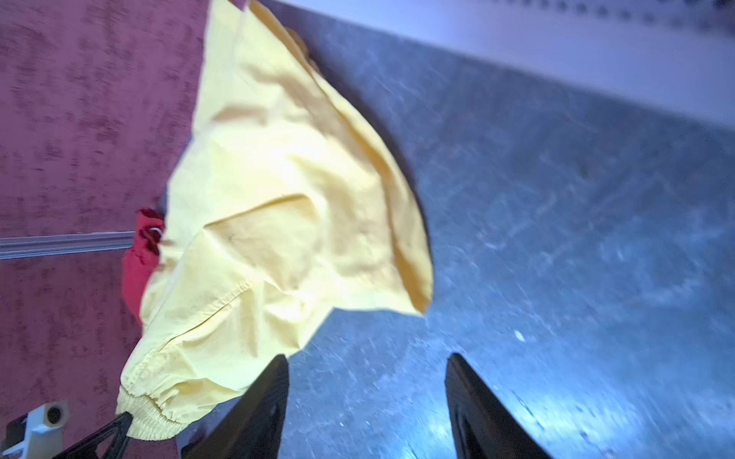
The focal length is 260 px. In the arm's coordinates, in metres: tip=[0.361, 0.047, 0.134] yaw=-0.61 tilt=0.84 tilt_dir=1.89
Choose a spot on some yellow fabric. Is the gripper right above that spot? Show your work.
Yellow fabric: pixel (294, 236)
Where the gripper would land: (469, 300)
Offset right in the image ≈ -0.155 m
Offset up in the image ≈ 0.038 m
Image right, in the arm's axes = (cos(yaw), sin(yaw)) = (cos(-0.61), sin(-0.61)) = (0.820, -0.573)
Image up, in the arm's axes = (-sin(yaw), cos(yaw)) = (0.573, 0.820)
Move = offset right × image right + offset up × image up = -0.155 × (0.820, -0.573) + 0.038 × (0.573, 0.820) = (-0.105, 0.120) m
Goal = tip + move = (0.361, 0.047) + (-0.105, 0.120) = (0.256, 0.167) m
Length of the move = √((-0.105)² + 0.120²) = 0.159 m
Lined up (within 0.02 m)? 0.159 ≥ 0.02, so no
